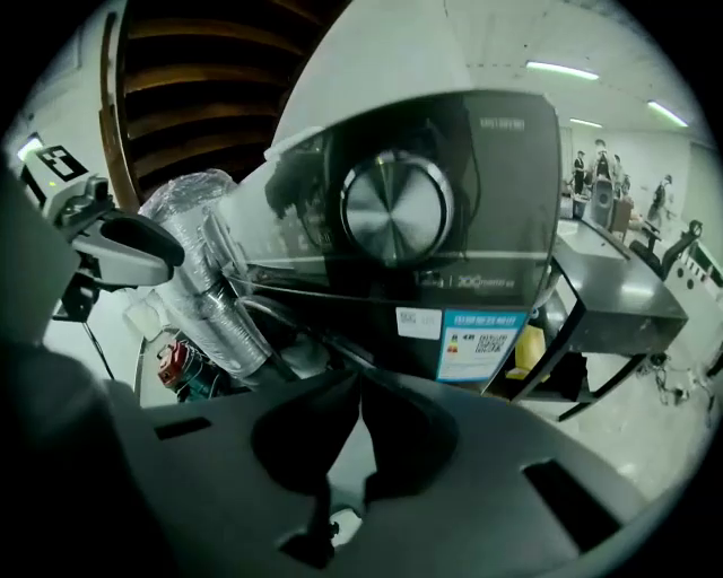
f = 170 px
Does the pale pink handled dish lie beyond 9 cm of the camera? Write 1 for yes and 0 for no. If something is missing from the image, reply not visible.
not visible
